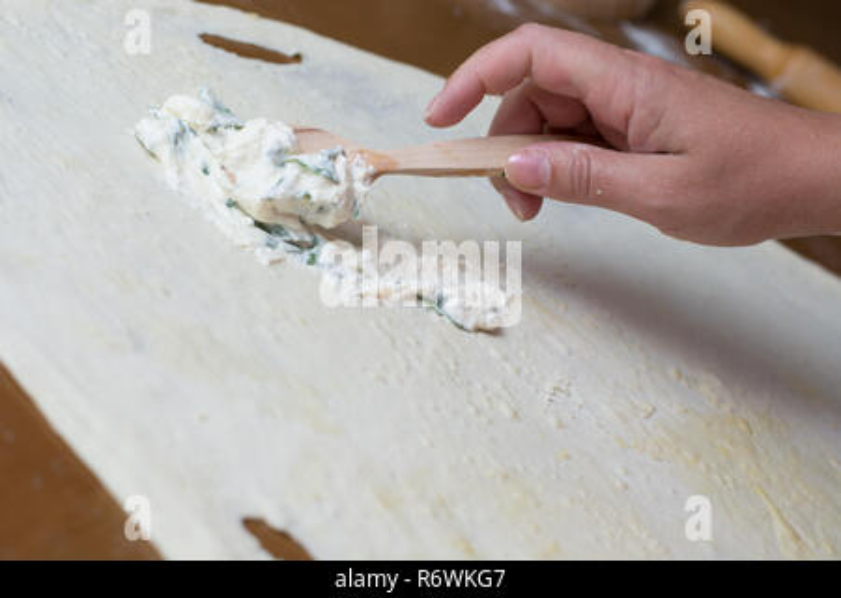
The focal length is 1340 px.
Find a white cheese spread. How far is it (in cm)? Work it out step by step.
Location: (296, 206)
Edge pixels: (150, 116), (490, 329)
Size in the image = sqrt((490 - 150)**2 + (329 - 116)**2) = 401 px
Actual size ~ 15.5 cm
Depth = focal length * actual size / size in the image = 1340 * 15.5 / 401 = 51.8 cm
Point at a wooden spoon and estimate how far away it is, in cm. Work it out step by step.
Location: (434, 154)
Edge pixels: (299, 146), (591, 142)
Size in the image = sqrt((591 - 299)**2 + (146 - 142)**2) = 292 px
Actual size ~ 11.5 cm
Depth = focal length * actual size / size in the image = 1340 * 11.5 / 292 = 52.8 cm
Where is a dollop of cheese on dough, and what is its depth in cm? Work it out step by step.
Location: (255, 163)
Edge pixels: (142, 120), (359, 204)
Size in the image = sqrt((359 - 142)**2 + (204 - 120)**2) = 233 px
Actual size ~ 9.0 cm
Depth = focal length * actual size / size in the image = 1340 * 9.0 / 233 = 51.8 cm
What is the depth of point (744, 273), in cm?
64.4
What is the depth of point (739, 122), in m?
0.504
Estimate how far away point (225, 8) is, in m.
0.681
